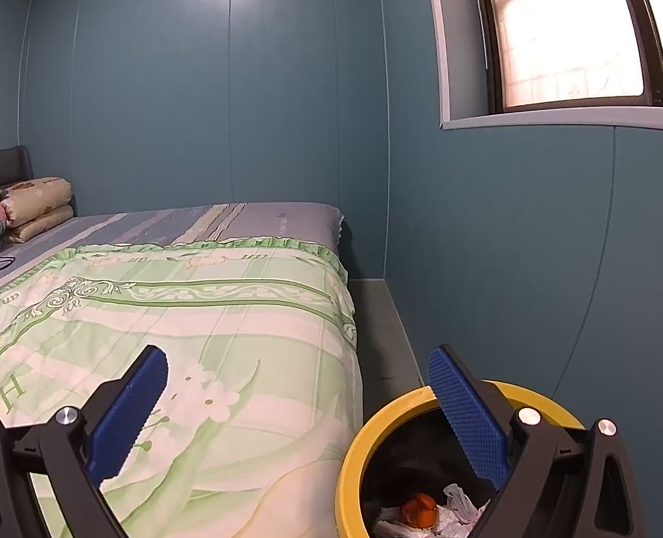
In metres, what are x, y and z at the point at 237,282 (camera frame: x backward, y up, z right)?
(-0.641, -0.028, -0.190)

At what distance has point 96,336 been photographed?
0.453 m

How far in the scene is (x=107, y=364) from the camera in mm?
396

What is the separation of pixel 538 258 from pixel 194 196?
1.745m

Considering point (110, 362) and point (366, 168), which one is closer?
point (110, 362)

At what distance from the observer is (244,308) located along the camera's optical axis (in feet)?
1.774

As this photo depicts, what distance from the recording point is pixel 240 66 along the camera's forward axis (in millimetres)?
1462

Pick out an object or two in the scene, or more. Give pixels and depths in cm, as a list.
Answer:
- yellow-rimmed trash bin (353, 450): 25.8 cm
- bed (142, 292): 62.2 cm
- narrow floor strip (384, 334): 139.5 cm

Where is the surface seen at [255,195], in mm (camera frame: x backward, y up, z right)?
(-1733, 410, -418)

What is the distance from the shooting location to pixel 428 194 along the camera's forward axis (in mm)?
1080

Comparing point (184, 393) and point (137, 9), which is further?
point (137, 9)

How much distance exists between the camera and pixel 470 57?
2.578ft

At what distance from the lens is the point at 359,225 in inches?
71.20

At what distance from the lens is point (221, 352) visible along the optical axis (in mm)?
431

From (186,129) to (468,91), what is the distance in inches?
58.06

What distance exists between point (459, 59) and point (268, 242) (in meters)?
0.843

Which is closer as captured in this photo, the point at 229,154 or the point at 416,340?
the point at 416,340

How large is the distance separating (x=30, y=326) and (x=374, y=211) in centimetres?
165.0
